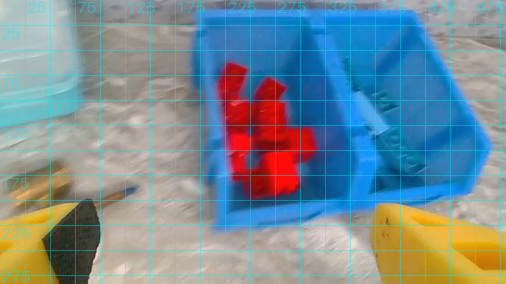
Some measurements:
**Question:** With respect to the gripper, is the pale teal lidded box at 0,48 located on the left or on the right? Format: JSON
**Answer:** {"answer": "left"}

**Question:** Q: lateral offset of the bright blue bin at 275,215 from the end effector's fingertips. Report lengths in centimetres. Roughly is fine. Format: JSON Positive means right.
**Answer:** {"right_cm": 5}

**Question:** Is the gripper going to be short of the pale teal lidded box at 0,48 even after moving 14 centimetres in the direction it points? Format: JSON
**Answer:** {"answer": true}

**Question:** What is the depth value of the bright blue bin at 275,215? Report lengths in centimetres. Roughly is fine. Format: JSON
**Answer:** {"answer_cm": 35}

